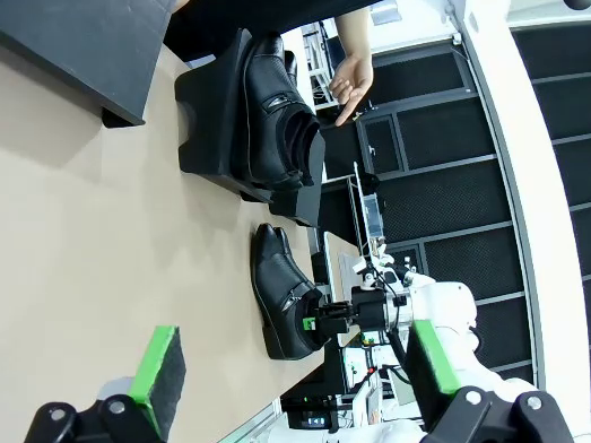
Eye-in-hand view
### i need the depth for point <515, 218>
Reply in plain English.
That's 14.0 feet.

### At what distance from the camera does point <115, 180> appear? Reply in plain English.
Approximately 1.4 feet.

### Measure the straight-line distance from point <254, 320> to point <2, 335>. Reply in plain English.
About 1.7 feet.

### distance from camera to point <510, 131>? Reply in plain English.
The depth is 13.6 feet.

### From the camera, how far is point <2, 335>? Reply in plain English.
That's 0.8 feet.

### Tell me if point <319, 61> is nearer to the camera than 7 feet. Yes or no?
no

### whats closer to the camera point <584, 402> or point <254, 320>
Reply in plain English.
Point <254, 320>, it seems.

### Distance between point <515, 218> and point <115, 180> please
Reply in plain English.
~15.5 feet

